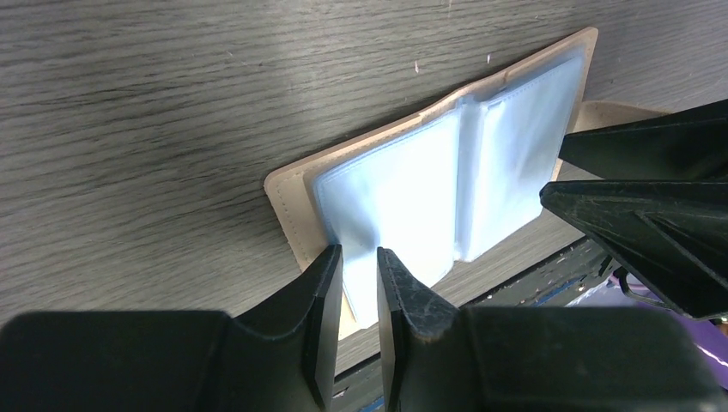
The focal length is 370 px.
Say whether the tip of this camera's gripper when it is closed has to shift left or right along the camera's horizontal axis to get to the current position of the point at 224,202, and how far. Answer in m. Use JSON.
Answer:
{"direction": "left", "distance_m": 0.040}

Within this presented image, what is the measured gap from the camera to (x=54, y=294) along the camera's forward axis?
10.3cm

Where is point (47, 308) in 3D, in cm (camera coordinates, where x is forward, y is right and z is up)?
(10.4, -9.0, -2.9)

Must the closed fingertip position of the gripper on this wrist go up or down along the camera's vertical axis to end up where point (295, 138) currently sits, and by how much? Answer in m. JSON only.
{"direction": "up", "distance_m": 0.040}

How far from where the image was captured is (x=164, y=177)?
101mm

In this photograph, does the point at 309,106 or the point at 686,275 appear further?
the point at 686,275

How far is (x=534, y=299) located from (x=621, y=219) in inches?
8.27

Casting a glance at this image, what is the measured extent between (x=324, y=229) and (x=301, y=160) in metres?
0.030

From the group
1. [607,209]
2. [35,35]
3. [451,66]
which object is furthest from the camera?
[607,209]

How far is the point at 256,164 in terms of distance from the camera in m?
0.113

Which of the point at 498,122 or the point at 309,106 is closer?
the point at 309,106

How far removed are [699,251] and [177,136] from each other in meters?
0.188

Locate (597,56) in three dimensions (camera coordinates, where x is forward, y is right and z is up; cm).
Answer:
(17.8, 11.3, 7.3)

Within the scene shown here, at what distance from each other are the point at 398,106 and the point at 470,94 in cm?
3.2

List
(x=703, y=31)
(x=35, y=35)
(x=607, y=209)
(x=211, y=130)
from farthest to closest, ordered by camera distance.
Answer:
(x=703, y=31), (x=607, y=209), (x=211, y=130), (x=35, y=35)

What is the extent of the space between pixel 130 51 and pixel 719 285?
8.60 inches

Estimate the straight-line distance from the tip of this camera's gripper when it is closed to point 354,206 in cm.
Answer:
2.2

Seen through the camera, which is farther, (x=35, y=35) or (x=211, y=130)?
(x=211, y=130)

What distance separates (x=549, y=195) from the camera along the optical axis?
16.6cm

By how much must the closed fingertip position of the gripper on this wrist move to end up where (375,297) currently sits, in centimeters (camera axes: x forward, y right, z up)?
(2.8, 0.9, -2.5)

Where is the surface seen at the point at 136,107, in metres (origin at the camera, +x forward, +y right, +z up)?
(0.088, -0.054, 0.024)

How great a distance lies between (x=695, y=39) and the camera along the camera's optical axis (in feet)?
0.728

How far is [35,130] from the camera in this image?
0.080m

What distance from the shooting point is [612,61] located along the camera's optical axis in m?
0.187

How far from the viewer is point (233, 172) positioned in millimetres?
111

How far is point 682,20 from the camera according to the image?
202mm

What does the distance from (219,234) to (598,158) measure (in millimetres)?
178
